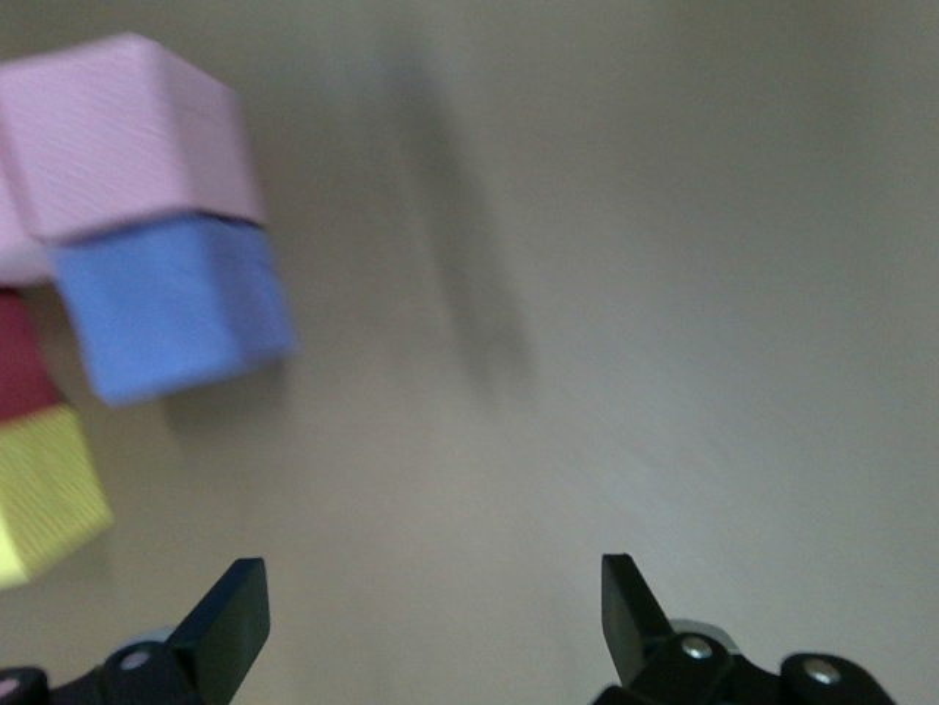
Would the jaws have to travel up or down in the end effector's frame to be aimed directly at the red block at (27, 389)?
up
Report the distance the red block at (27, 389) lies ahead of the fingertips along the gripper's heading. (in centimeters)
10.5 centimeters
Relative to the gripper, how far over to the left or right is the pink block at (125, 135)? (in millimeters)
left by 113 millimeters
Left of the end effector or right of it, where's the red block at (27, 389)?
left
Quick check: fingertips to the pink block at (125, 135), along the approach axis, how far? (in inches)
2.1 inches
